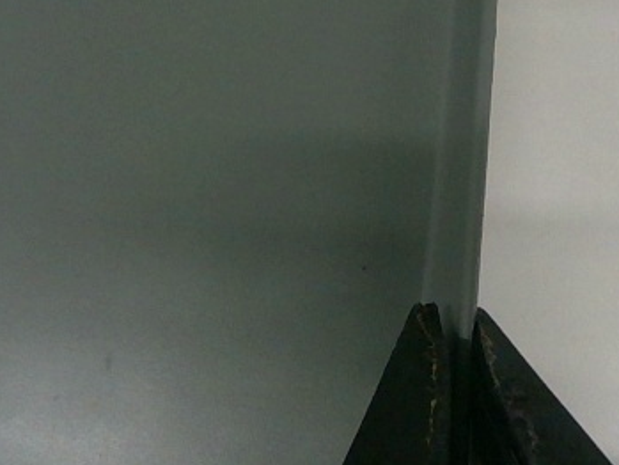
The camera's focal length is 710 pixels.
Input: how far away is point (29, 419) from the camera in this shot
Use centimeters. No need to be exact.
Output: Roughly 12 centimeters from the viewpoint.
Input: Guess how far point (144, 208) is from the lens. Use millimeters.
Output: 130 millimeters, roughly.
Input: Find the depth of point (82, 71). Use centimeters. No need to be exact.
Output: That's 14 centimeters.
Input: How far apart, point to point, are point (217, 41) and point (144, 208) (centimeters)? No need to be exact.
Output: Roughly 3 centimeters in a straight line.
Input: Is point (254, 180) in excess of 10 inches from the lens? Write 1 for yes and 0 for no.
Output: 0
